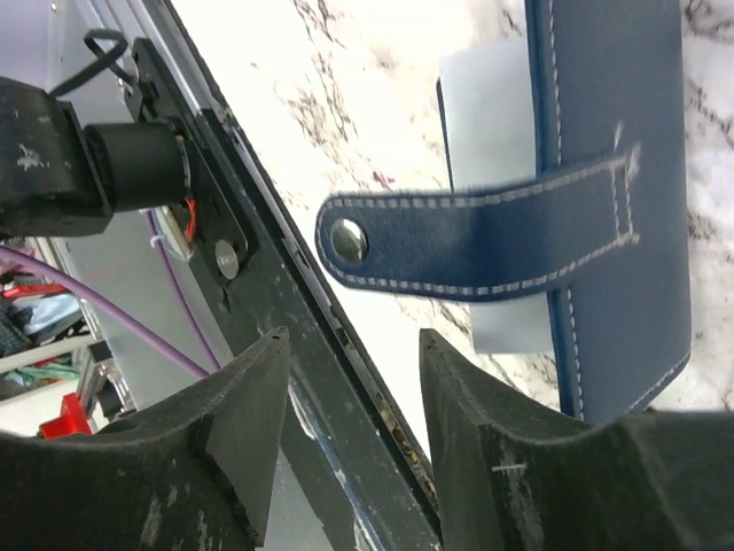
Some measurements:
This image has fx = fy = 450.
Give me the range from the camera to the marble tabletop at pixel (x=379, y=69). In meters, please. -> 0.205 m
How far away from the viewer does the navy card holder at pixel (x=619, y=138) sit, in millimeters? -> 98 mm
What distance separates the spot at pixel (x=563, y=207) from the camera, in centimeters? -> 8.2 cm
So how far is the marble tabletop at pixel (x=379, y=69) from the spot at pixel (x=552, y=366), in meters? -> 0.151 m
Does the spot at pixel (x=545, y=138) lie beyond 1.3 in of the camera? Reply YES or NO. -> YES
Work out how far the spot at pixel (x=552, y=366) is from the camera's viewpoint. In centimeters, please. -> 18.3 cm
